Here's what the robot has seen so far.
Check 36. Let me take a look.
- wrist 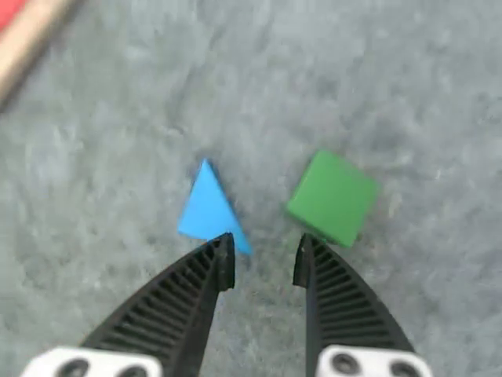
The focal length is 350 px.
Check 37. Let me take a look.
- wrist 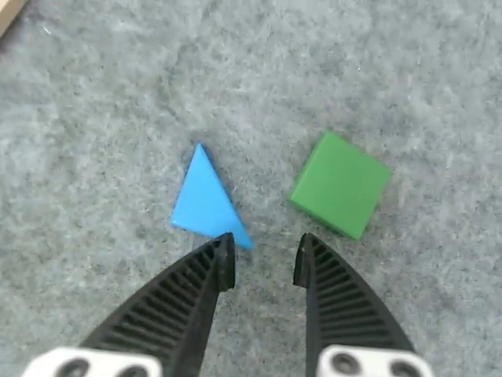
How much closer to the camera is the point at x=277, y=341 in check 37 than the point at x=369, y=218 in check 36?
3.1 cm
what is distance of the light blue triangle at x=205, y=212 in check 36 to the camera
15.6 cm
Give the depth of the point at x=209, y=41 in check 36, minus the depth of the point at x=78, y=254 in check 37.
3.7 cm
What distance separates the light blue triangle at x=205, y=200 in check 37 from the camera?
14.2 cm
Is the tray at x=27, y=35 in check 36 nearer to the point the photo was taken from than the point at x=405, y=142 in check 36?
yes
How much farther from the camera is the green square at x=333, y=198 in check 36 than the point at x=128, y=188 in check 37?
2.4 cm
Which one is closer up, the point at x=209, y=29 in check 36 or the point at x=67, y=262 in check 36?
the point at x=67, y=262 in check 36
